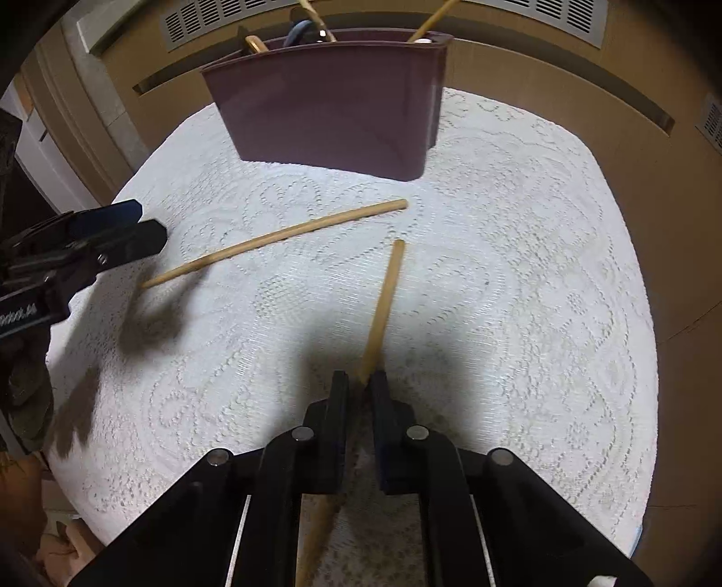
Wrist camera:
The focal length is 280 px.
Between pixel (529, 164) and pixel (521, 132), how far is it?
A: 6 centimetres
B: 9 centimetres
A
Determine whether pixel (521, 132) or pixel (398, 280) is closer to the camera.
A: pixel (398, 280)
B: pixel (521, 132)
A
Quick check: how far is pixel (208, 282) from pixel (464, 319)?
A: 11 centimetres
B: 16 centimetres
B
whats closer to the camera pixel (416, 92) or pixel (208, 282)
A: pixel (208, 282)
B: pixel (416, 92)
B
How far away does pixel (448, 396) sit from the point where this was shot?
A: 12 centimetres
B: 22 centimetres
A
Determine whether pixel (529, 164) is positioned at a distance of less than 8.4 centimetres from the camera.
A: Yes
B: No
B
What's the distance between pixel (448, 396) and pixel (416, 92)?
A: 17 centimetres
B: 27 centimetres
A
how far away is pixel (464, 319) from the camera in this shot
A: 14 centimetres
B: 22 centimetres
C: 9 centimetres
A
